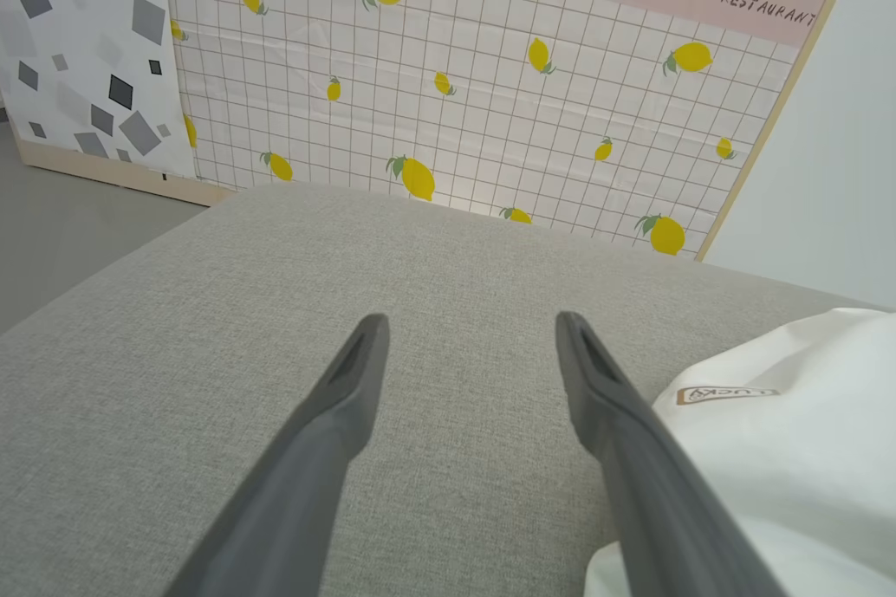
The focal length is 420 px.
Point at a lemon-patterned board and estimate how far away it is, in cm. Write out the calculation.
Pixel: (566, 118)
Edges: (188, 129), (765, 129)
Span in pixels = 765 − 188 = 577 px
Real span ≈ 126.3 cm
Depth = focal length × real span ÷ span in pixels = 420 × 126.3 ÷ 577 = 91.9 cm
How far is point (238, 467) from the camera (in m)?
0.19
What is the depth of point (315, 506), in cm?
6.8
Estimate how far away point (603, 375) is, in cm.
8.7
